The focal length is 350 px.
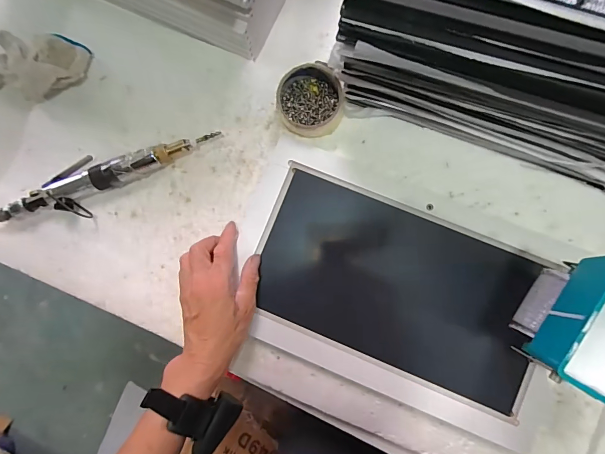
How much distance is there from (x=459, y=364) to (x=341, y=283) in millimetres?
170

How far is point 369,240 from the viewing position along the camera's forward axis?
18.03 inches

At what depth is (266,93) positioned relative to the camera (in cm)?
49.4

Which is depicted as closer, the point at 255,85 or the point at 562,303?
the point at 562,303

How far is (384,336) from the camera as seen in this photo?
1.483ft

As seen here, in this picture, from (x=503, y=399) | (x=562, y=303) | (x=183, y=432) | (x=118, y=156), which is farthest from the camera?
(x=118, y=156)

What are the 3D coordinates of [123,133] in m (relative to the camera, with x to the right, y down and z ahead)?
(-0.248, -0.130, 0.492)

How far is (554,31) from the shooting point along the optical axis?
261 mm

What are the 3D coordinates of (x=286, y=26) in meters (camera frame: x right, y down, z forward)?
(-0.023, -0.287, 0.507)

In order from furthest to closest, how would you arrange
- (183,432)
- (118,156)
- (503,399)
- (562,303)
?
(118,156), (503,399), (183,432), (562,303)

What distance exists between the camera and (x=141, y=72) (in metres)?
0.51

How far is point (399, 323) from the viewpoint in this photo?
0.45 metres

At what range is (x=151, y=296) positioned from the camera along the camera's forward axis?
0.48 meters

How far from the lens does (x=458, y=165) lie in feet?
1.51

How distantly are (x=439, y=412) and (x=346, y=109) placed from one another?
405 millimetres

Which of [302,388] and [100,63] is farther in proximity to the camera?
[100,63]

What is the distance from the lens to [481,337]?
418 mm

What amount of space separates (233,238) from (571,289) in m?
0.36

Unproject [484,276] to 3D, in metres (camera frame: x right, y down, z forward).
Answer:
(0.223, 0.061, 0.431)

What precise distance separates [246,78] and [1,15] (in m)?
0.38

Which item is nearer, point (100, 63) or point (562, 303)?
point (562, 303)

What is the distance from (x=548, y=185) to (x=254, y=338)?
425 millimetres

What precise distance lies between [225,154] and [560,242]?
44.9 centimetres
